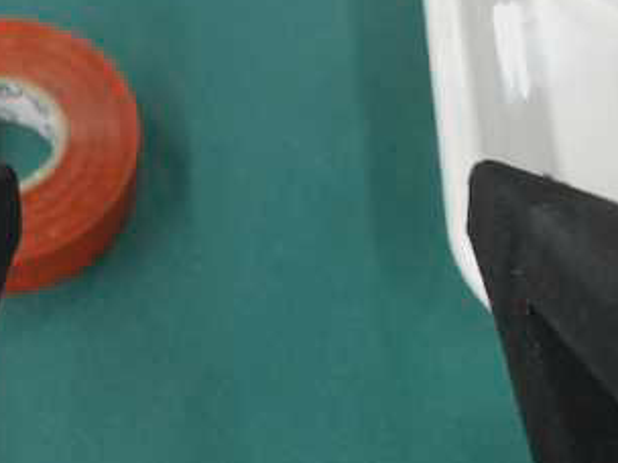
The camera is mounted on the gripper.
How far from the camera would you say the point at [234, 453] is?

Approximately 31.4 centimeters.

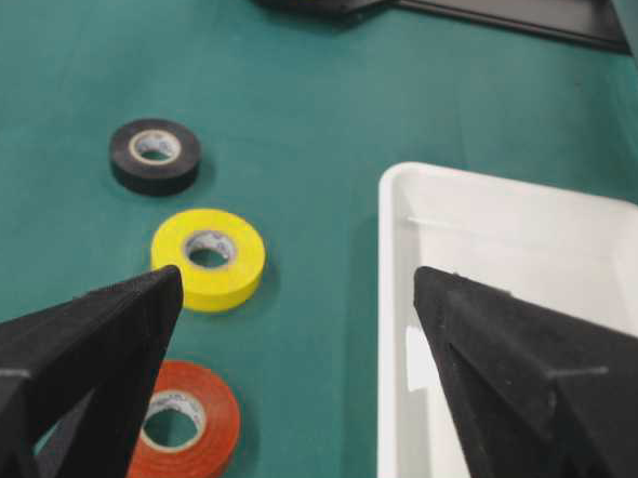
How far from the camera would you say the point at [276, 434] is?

Approximately 40.2 centimeters.

